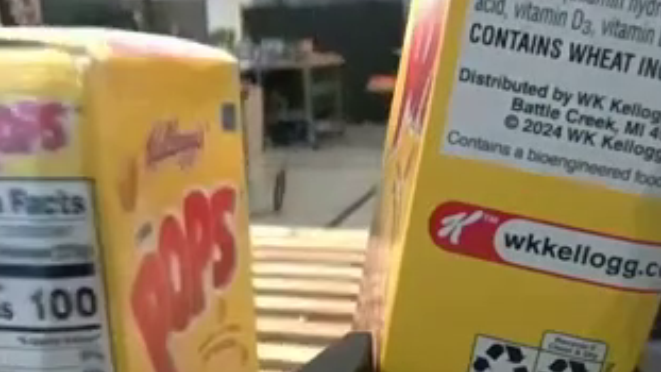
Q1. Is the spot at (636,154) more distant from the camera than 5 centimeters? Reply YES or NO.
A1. YES.

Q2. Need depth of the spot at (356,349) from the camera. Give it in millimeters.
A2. Its depth is about 96 millimeters.

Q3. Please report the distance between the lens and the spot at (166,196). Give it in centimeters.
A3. Looks like 14.4 centimeters.

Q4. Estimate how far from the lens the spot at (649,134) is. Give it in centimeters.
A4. Somewhere near 7.8 centimeters.

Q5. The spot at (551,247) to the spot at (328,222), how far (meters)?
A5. Estimated: 4.371 meters.

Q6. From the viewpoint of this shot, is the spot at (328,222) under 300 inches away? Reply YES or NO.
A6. YES.

